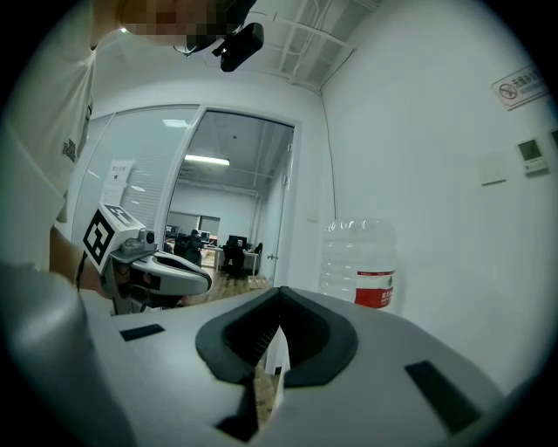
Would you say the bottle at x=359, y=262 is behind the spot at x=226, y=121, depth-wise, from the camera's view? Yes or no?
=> no
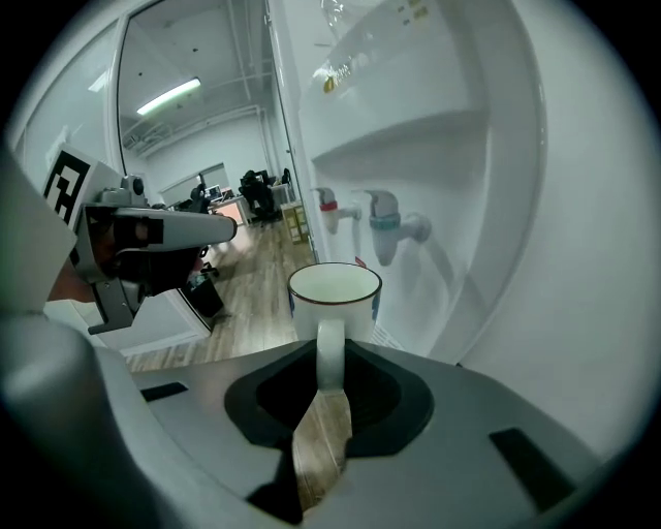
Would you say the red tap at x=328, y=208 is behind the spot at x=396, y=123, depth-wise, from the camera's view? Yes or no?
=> yes
